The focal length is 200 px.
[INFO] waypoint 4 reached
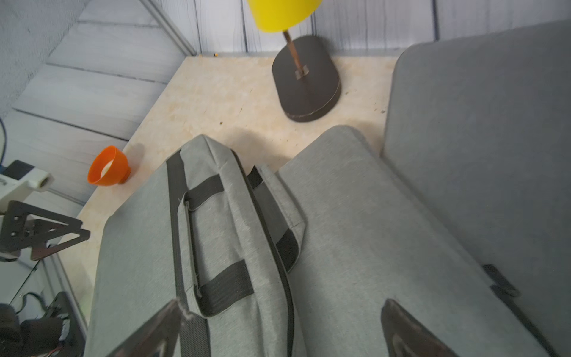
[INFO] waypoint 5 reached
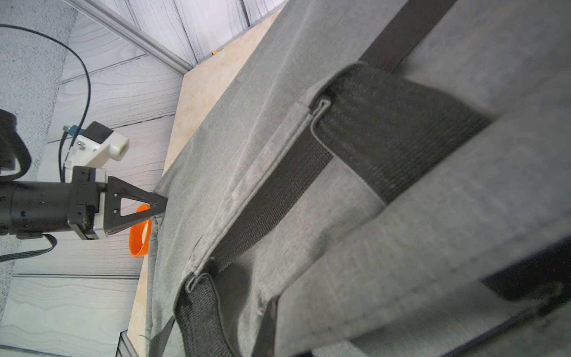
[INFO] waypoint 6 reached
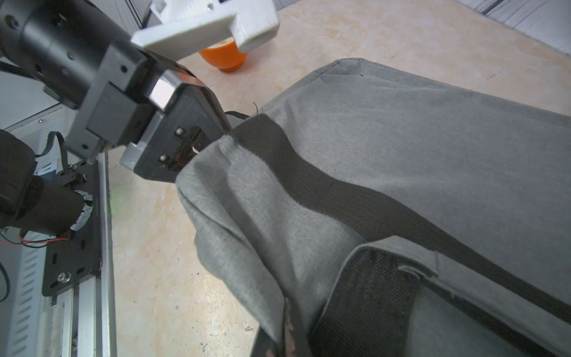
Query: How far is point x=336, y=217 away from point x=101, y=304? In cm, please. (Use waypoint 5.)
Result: 69.9 cm
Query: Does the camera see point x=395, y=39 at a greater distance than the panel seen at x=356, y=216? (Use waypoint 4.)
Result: yes
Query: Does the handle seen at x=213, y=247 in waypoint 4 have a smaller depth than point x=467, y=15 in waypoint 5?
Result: no
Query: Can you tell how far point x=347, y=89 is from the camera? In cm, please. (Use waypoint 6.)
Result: 22.7 cm
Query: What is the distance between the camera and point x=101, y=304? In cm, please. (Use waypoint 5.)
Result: 51.1 cm
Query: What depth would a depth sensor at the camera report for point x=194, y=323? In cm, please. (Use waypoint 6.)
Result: 21.9 cm
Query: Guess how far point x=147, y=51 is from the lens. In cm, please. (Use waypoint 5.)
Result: 52.7 cm
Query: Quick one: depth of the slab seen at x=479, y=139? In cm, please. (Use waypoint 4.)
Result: 21.6 cm
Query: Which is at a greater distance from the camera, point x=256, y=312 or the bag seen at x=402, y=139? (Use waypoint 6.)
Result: the bag seen at x=402, y=139
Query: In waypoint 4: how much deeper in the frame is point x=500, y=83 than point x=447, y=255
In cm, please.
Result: 6.1 cm
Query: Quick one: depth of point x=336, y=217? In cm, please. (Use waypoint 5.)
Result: 8.8 cm
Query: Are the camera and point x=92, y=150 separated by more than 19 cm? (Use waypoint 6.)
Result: no
